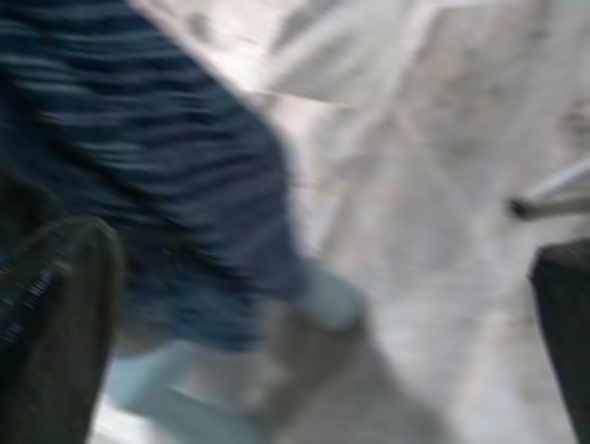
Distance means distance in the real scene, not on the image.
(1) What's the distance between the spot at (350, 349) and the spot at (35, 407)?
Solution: 88 centimetres
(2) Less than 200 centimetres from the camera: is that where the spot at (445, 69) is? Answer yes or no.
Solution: Yes
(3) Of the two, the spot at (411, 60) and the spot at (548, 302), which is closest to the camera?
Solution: The spot at (548, 302)
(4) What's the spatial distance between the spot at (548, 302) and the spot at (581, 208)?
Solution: 85 centimetres
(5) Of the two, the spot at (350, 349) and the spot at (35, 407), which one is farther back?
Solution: The spot at (350, 349)
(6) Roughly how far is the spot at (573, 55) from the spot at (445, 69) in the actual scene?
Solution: 20 centimetres
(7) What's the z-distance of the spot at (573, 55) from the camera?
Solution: 97 centimetres
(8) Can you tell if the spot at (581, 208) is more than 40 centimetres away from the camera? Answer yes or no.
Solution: Yes
